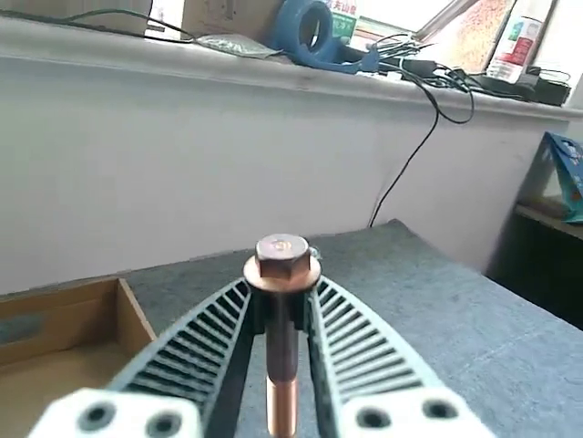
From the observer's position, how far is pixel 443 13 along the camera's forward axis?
1.331 m

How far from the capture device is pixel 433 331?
501mm

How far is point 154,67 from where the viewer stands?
387 mm

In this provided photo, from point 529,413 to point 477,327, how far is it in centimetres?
13.4

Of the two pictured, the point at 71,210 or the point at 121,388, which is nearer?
the point at 121,388

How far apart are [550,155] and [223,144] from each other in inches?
39.91

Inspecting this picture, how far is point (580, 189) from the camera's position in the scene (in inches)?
41.67

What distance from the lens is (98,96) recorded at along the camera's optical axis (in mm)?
387

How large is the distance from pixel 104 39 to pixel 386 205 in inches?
21.28

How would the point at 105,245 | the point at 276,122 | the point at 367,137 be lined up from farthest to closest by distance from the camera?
the point at 367,137 → the point at 276,122 → the point at 105,245

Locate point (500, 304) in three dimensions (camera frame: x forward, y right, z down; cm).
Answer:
(59.0, 30.0, 12.3)

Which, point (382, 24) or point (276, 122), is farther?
point (382, 24)

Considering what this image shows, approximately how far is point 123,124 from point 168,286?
7.39 inches

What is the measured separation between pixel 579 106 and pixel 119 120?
3.810 feet

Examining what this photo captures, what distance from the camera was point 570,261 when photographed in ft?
3.832

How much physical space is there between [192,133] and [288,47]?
0.151m

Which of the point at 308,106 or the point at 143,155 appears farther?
the point at 308,106

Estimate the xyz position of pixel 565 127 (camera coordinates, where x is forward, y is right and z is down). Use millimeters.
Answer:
(1105, 738, -244)

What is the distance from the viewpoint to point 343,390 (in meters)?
0.078

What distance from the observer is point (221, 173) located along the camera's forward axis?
0.509 m

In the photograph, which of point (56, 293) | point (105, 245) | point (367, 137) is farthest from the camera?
point (367, 137)

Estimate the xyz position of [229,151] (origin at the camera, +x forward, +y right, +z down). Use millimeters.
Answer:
(502, -75, -82)

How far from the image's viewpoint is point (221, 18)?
44.0 cm
